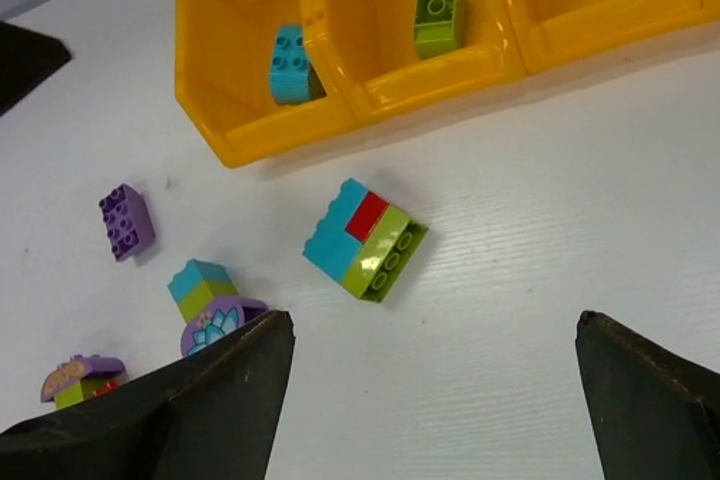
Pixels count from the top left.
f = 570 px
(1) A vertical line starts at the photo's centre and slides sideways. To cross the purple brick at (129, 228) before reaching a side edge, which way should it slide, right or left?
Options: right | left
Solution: left
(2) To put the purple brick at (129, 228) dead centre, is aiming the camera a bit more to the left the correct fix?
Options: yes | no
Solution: yes
